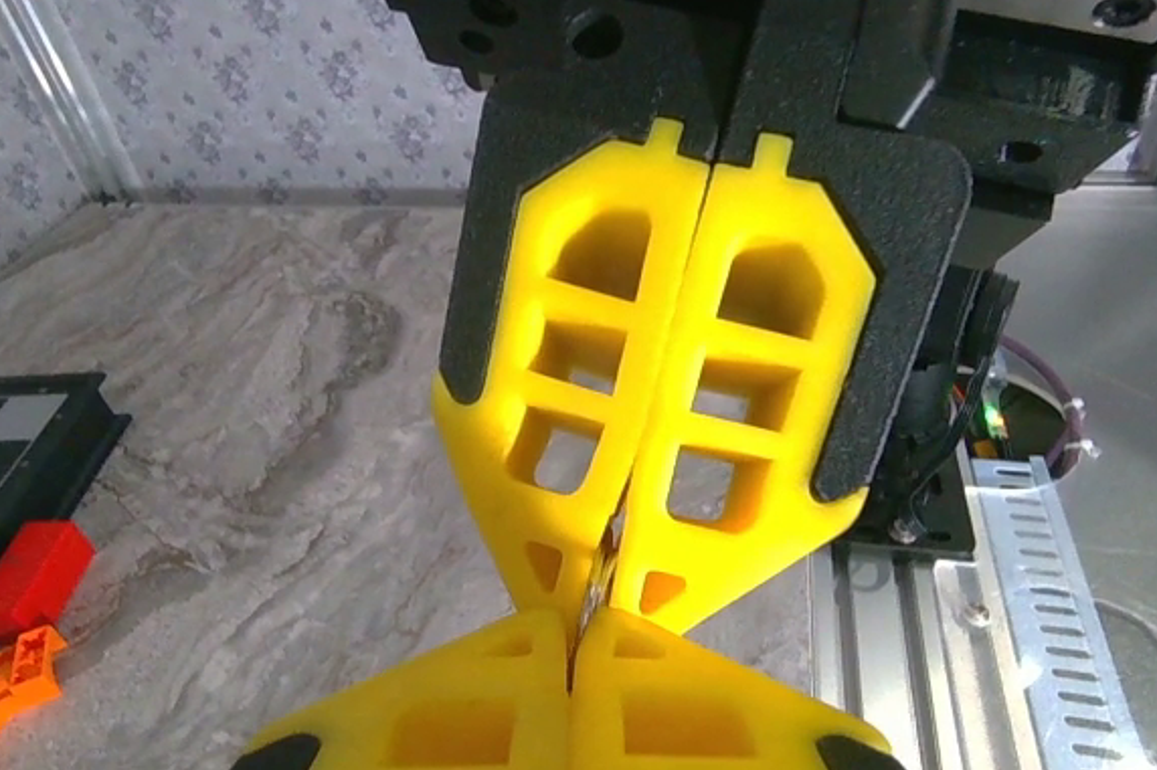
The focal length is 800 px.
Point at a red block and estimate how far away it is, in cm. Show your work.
Location: (25, 595)
Edge pixels: (0, 561), (65, 605)
Size in the image = sqrt((65 - 0)^2 + (605 - 561)^2) = 78 px
Real size: about 4.1 cm
Distance from the camera = focal length * real size / size in the image = 800 * 4.1 / 78 = 42.1 cm
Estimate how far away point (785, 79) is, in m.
0.083
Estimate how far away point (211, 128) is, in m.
0.824
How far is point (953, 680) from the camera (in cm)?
35.4
